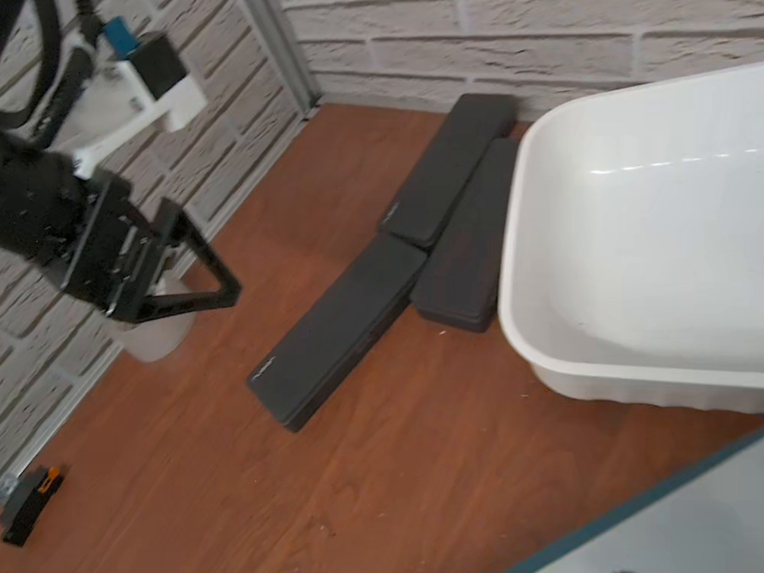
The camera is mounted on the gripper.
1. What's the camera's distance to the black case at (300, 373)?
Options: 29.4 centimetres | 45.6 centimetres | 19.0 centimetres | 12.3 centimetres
45.6 centimetres
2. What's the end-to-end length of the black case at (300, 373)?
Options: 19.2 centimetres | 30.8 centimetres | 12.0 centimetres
19.2 centimetres
